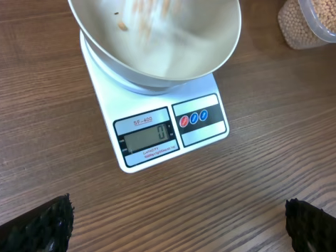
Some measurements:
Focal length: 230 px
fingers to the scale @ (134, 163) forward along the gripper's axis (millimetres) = 147
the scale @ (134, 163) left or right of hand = left
